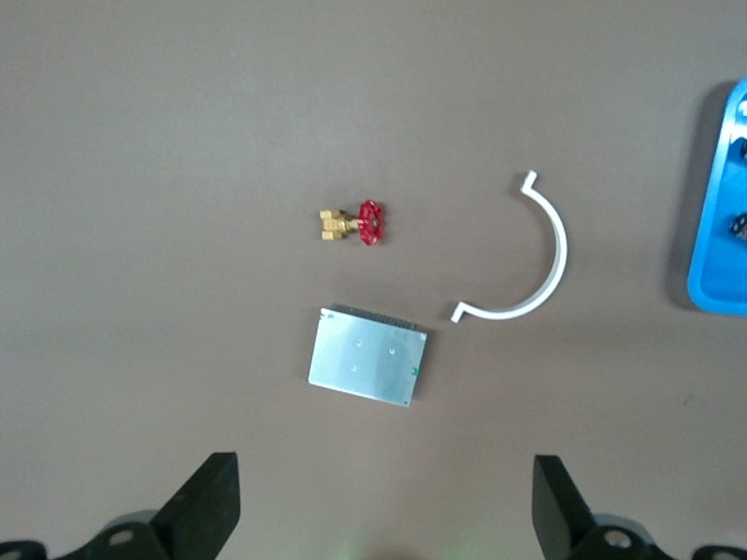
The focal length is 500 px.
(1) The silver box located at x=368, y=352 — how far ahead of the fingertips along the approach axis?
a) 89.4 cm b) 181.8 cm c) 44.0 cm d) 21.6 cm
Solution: c
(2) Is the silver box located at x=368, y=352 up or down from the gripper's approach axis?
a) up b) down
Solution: b
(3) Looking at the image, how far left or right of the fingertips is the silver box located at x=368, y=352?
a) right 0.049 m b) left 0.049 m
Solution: b
